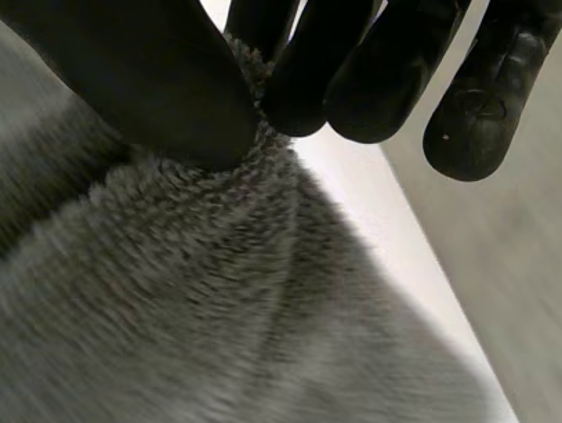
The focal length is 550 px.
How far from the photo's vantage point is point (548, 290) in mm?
589

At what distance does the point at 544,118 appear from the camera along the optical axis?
612 mm

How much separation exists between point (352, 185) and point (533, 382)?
0.948 feet

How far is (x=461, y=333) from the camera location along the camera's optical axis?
23.59 inches

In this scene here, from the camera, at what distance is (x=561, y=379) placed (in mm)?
572

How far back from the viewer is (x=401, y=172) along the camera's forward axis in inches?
28.15

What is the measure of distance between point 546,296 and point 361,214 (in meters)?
0.229

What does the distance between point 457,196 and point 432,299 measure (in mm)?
149

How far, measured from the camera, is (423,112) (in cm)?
70.6

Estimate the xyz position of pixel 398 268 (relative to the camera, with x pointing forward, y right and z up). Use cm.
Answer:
(55.7, 12.0, -5.8)

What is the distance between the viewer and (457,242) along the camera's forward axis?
2.160 feet

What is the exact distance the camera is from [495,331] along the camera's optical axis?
619mm

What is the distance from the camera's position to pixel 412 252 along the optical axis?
2.009ft

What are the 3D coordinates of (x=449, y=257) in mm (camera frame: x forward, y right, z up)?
(661, 205, -56)

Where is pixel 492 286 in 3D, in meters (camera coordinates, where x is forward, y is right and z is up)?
(0.626, 0.244, -0.087)

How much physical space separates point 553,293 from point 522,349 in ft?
0.229
